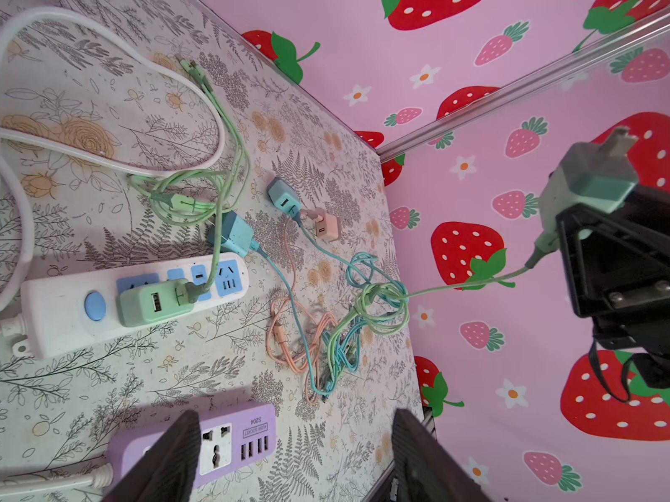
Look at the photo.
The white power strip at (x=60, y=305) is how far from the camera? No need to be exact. Approximately 17cm.
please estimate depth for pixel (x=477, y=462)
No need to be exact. Approximately 74cm.
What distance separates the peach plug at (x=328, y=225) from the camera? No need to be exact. Approximately 49cm.
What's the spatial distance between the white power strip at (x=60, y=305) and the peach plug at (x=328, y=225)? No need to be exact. Approximately 37cm.
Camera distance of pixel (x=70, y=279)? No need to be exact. Approximately 18cm.
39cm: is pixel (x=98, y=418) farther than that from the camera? No.
